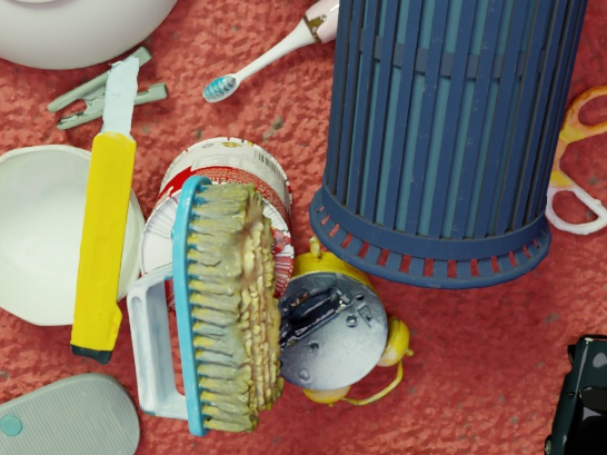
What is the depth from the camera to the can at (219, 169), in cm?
61.7
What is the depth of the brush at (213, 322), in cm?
54.1
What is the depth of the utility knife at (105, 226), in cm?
60.6
